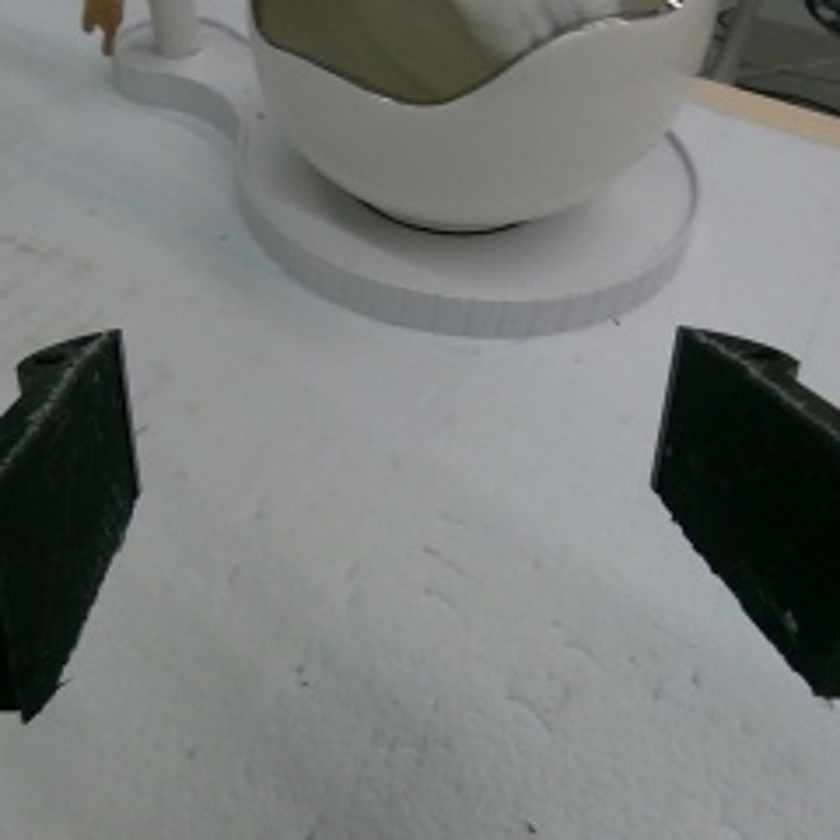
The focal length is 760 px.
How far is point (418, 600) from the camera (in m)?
0.177
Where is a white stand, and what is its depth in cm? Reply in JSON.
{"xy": [540, 278], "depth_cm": 23.5}
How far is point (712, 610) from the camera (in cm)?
17.7
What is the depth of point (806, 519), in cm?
8.3
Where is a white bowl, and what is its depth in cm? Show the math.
Position in the image: (481, 162)
Endpoints: (286, 130), (678, 111)
Size in pixels = sqrt((678 - 286)^2 + (130 - 111)^2) = 392 px
True size: about 11.0 cm
Depth = focal length * true size / size in pixels = 760 * 11.0 / 392 = 21.3 cm
